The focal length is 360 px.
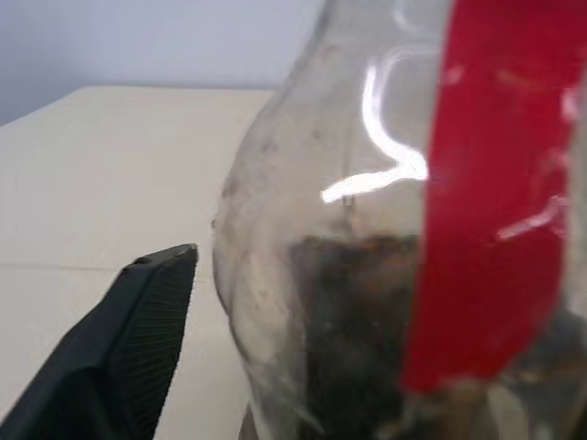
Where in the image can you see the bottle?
(384, 230)

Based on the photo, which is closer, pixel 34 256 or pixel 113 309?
pixel 113 309

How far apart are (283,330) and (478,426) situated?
43mm

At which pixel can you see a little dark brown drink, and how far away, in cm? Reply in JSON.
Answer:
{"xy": [359, 302], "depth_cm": 8.9}

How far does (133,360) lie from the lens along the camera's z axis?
0.210ft

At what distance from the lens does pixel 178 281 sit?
8.4cm

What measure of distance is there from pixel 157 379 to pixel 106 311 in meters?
0.017

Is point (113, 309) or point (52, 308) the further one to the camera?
point (52, 308)

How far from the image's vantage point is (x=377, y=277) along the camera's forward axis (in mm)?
115

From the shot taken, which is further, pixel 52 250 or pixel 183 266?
pixel 52 250

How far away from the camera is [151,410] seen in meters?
0.069

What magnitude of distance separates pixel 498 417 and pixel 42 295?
20.9cm

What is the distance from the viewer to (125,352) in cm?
6.2

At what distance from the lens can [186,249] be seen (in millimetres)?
93

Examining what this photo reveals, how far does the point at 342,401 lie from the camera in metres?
0.062

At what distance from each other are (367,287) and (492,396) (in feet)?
0.125

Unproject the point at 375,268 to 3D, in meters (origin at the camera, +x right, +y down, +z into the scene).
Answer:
(0.029, 0.016, 0.128)

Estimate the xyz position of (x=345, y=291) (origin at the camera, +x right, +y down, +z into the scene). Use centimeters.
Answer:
(1.4, 1.8, 9.6)

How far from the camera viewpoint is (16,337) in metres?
0.166
